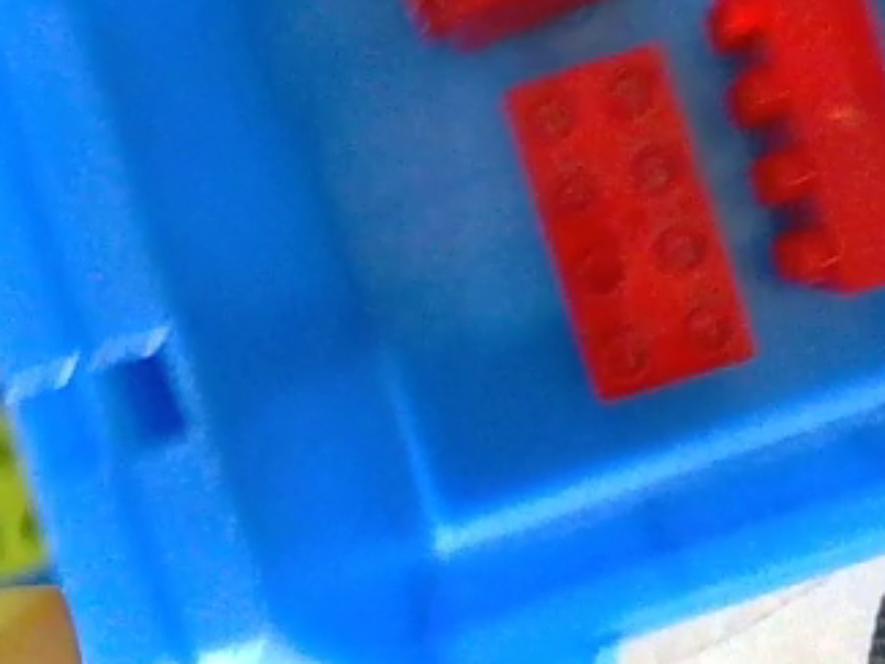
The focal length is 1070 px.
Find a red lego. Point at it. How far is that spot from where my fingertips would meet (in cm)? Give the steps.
Where the fingertips would meet: at (478, 643), depth ≈ 9.3 cm
Red lego: at (622, 197), depth ≈ 20.6 cm
Forward = object depth − fingertip depth = 20.6 − 9.3 = 11.3 cm
Right of the fingertips ≈ 2.9 cm
Down from the fingertips ≈ -4.3 cm
Total distance = √(forward² + right² + down²) = √(11.3² + 2.9² + (-4.3)²) = 12.4 cm
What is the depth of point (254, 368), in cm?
14.4
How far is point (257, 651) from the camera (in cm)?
11.9
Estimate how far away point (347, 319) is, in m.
0.214
